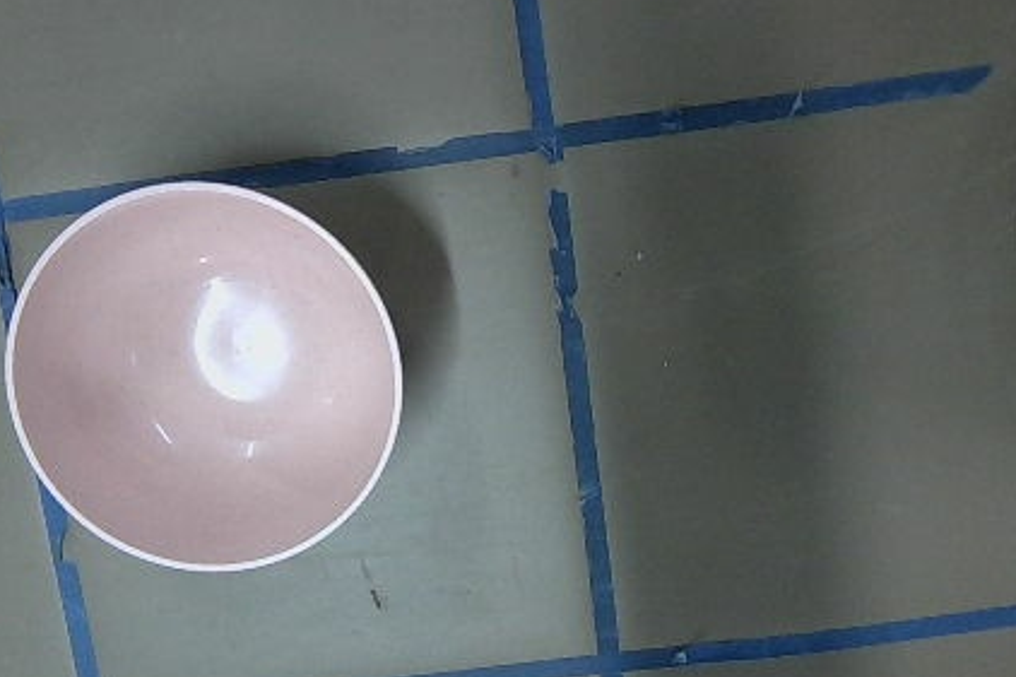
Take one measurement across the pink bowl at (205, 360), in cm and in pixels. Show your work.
True span ≈ 14.8 cm
Opposite edges: (203, 184), (203, 569)
Span in the image = 569 − 184 = 385 px
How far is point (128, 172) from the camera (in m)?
0.471
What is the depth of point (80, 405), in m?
0.449
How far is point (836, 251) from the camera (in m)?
0.471
